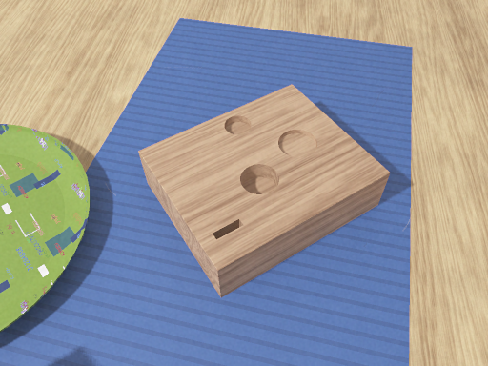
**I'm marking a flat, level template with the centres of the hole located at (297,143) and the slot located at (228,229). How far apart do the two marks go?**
97 millimetres

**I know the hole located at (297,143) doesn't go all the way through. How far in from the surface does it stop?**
5 millimetres

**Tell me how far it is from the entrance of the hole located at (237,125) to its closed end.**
7 millimetres

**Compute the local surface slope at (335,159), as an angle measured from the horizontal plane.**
0 deg

